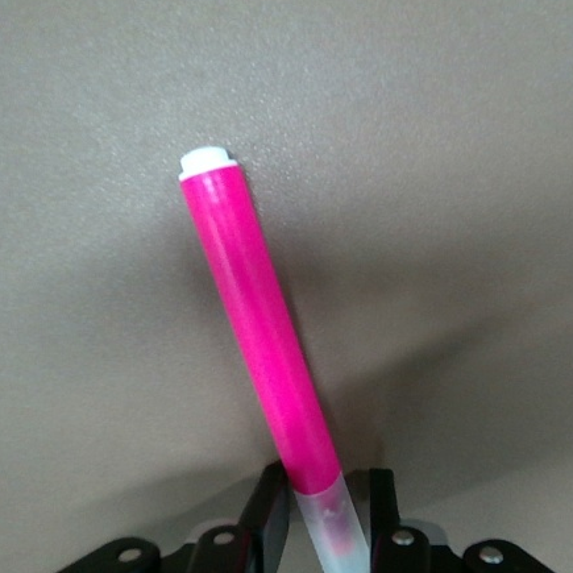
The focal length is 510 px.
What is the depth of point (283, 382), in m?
0.137
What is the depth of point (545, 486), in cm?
16.4
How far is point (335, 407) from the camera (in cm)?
14.9
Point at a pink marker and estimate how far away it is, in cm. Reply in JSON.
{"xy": [214, 183], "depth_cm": 12.3}
